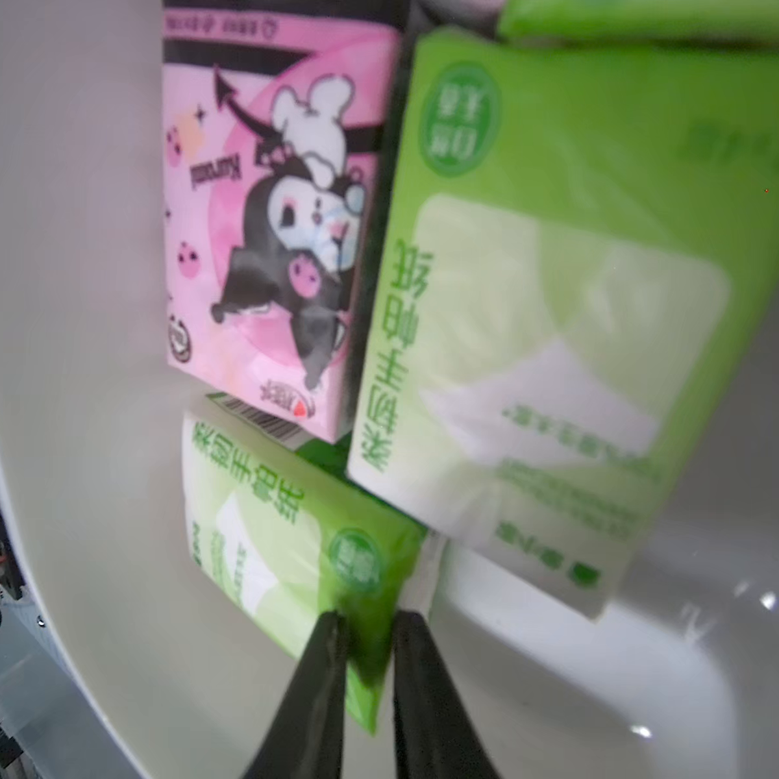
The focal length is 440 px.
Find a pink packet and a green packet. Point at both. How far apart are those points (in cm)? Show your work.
Pink packet: at (276, 74), depth ≈ 7.0 cm
Green packet: at (613, 182), depth ≈ 5.3 cm
Offset in the image plane ≈ 5.0 cm
Depth offset = 7.0 - 5.3 = 1.7 cm
Straight-line distance = √(offset in the image plane² + depth offset²) = √(5.0² + 1.7²) = 5.3 cm
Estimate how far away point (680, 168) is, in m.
0.050
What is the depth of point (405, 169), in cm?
6.6
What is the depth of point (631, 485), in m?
0.062
